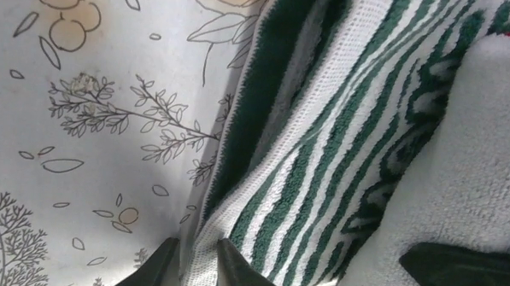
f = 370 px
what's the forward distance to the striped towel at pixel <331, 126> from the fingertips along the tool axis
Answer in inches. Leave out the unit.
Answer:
1.2
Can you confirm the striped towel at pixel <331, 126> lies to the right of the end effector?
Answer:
Yes.
